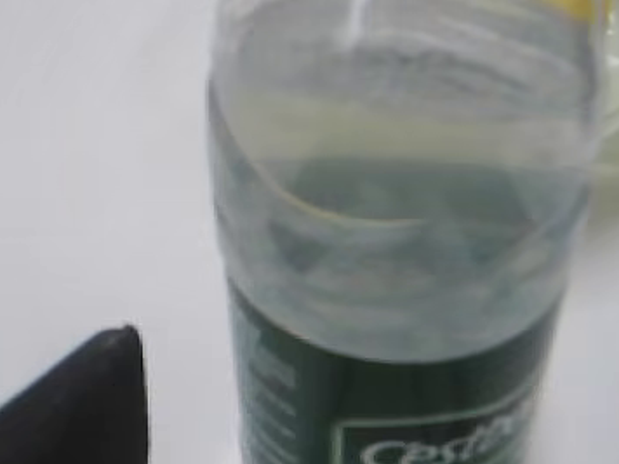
Roughly how far is pixel 82,11 from pixel 53,40 in the actual scene in inches? No need to be exact. Just the number.
Answer:
1
Find the distance between pixel 600,174 and the camera. Report lengths in inches. No need to be exact. Just the number.
Answer:
10
What is the distance between pixel 65,419 and pixel 607,383, measured point to point in inches? No need to be exact. Just the number.
Answer:
6
Estimate how far from the lens pixel 53,40 is. Report lengths in inches. No need to be exact. Just the number.
Answer:
13
Checking: how far is pixel 93,46 from pixel 600,174 in inches? No need to be exact. Just the number.
Answer:
7
How far off is pixel 19,353 from whoever took this picture in inches? No need to be exact. Just the number.
Answer:
8
Please identify which of pixel 65,419 and pixel 93,46 is nearest the camera.
Answer:
pixel 65,419
Estimate the camera's range to pixel 82,11. Report lengths in inches. No need to be exact. Just the number.
Answer:
13
